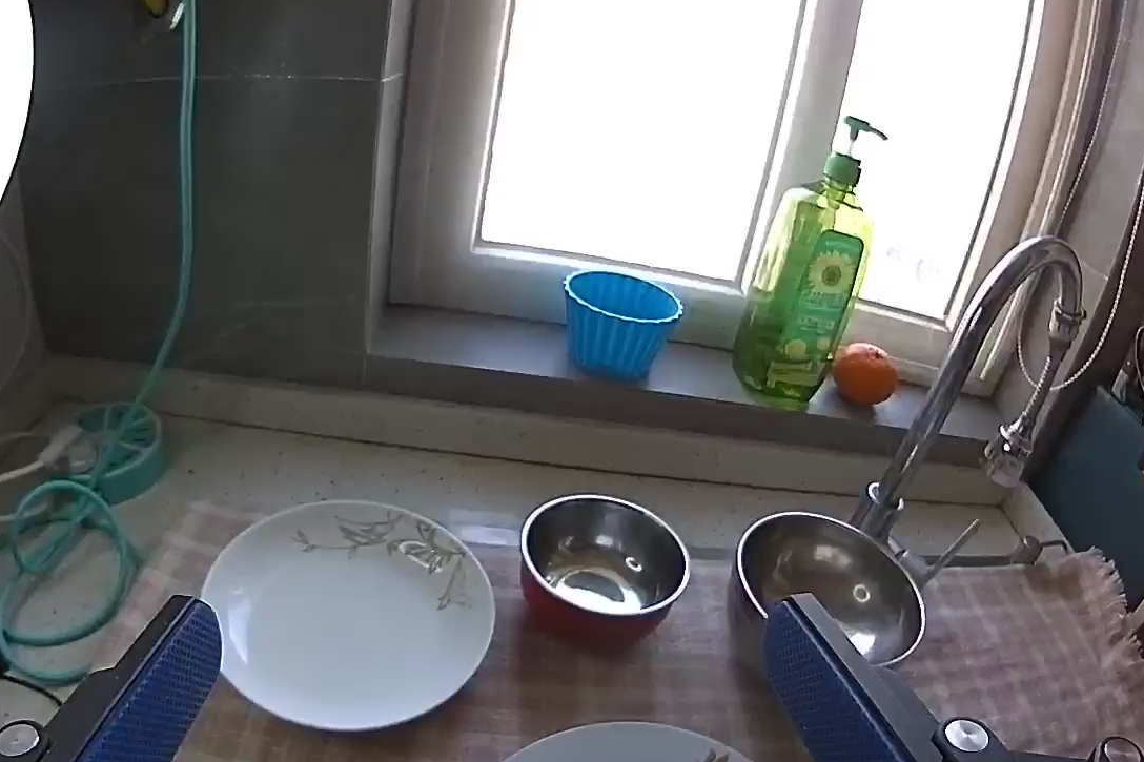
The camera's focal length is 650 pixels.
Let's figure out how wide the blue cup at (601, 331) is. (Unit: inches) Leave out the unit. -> 3.6
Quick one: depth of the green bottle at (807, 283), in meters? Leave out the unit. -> 0.524
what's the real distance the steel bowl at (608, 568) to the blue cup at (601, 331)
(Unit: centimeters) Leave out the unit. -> 21.5
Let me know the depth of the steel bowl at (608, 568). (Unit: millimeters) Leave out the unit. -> 436
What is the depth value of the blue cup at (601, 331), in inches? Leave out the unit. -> 21.9
